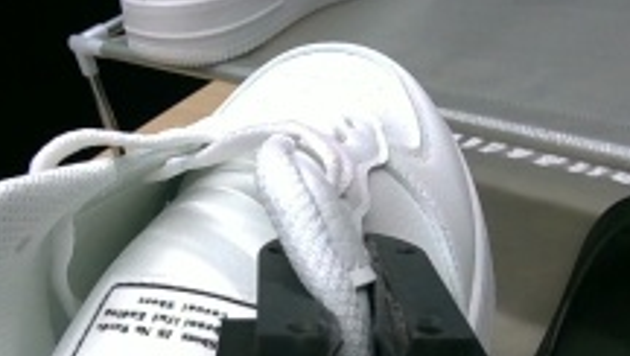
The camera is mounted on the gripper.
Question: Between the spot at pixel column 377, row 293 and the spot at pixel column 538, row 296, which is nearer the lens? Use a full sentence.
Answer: Comparing the spot at pixel column 538, row 296 and the spot at pixel column 377, row 293, the smaller distance from the camera belongs to the spot at pixel column 377, row 293.

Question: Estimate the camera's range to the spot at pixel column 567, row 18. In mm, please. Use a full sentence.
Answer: The depth at the spot at pixel column 567, row 18 is 370 millimetres.

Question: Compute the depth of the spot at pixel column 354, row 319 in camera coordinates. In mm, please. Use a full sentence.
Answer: From where the picture was taken, the spot at pixel column 354, row 319 is about 87 millimetres away.

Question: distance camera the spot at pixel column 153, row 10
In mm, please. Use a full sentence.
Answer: Looking through the camera, the spot at pixel column 153, row 10 is about 359 millimetres away.

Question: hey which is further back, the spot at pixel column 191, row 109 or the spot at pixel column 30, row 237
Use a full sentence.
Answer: Measured from the camera, the farther of the spot at pixel column 191, row 109 and the spot at pixel column 30, row 237 is the spot at pixel column 191, row 109.

